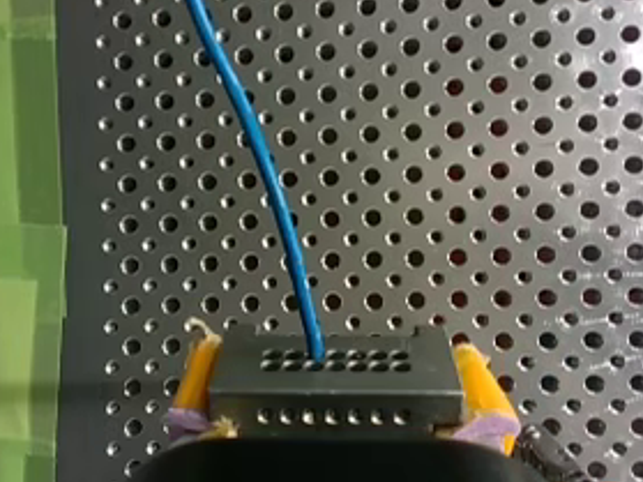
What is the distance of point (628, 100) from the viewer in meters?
0.32

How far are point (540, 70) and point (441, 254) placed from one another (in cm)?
9.7

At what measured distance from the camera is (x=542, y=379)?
0.33 metres

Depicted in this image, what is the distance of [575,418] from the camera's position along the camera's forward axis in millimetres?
320

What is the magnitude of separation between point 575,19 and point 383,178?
0.11 m

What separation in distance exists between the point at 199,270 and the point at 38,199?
0.293 feet

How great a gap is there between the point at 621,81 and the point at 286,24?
15.9cm

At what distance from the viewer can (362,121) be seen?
1.096ft

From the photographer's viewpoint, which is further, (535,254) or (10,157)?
(10,157)

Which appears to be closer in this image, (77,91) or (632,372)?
(632,372)

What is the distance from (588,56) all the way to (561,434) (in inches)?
6.93

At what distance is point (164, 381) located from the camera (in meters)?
0.34

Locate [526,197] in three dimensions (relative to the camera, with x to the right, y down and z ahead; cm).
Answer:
(9.6, -2.0, 32.6)

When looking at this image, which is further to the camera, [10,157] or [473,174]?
[10,157]

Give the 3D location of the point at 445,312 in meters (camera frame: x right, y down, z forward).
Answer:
(0.059, 0.034, 0.328)

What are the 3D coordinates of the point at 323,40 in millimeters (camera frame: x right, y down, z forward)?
(1, -96, 337)

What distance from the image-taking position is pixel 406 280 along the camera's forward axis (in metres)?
0.33

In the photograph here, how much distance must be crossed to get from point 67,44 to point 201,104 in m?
0.07

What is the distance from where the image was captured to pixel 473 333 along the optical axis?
326 mm

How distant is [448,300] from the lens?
32.8cm

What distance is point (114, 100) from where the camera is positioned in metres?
0.35
